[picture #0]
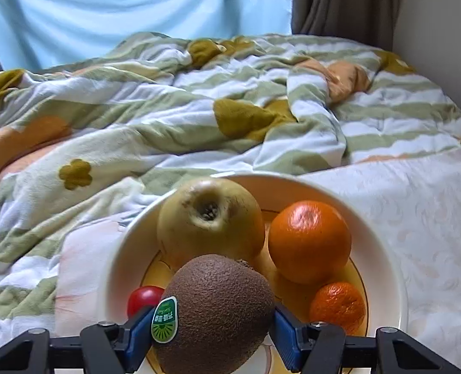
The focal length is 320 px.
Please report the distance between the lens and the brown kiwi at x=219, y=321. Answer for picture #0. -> Approximately 11.2cm.
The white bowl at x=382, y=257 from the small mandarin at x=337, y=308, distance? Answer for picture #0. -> Approximately 5.6cm.
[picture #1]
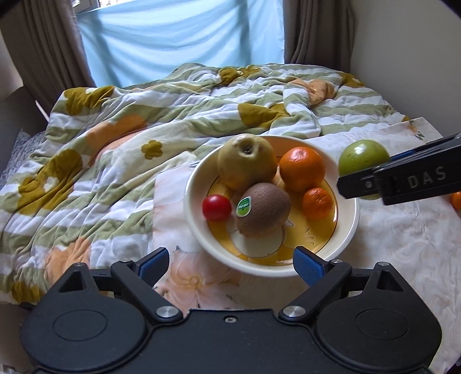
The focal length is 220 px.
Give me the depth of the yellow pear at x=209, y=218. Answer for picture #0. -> Approximately 18.6cm.
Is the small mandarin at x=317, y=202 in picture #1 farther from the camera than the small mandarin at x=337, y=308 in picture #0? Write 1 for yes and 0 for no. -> 1
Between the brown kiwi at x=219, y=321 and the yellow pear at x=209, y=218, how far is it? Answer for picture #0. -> Approximately 8.0cm.
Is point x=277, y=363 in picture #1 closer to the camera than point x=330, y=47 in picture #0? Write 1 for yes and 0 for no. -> 1
